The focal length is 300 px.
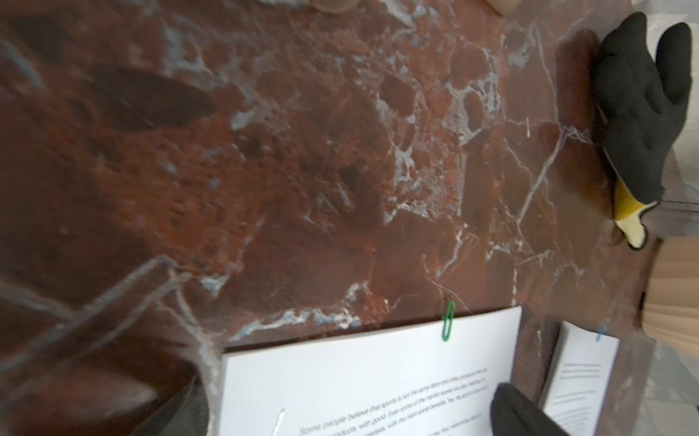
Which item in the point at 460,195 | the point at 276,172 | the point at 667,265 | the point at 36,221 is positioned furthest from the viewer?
the point at 667,265

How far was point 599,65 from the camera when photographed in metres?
0.228

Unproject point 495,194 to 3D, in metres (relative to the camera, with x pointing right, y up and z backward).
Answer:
(0.087, 0.013, -0.183)

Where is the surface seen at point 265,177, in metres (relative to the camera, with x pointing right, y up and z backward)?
(-0.028, 0.012, -0.101)

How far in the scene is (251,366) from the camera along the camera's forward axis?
10.5 cm

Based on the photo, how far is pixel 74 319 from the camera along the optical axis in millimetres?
76

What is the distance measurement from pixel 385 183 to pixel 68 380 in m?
0.117

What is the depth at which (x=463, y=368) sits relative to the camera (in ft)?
0.611

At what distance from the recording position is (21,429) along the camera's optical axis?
72 mm

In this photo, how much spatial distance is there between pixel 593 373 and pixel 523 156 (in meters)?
0.323

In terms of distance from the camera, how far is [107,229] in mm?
78

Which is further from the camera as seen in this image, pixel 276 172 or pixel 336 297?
pixel 336 297

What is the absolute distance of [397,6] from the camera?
0.406 feet

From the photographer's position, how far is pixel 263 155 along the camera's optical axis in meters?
0.099

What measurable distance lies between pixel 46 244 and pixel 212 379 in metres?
0.058

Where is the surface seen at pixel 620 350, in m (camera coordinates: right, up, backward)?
(0.386, -0.177, -0.430)

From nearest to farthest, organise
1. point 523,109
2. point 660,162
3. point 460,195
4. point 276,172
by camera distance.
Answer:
point 276,172 < point 460,195 < point 523,109 < point 660,162

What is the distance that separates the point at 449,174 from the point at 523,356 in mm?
173

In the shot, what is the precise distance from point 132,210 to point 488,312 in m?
0.199

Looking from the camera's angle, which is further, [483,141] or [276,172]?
[483,141]

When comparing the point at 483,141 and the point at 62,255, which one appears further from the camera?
the point at 483,141

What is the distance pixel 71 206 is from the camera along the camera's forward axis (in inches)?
2.88

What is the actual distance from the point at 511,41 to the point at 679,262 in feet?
1.606
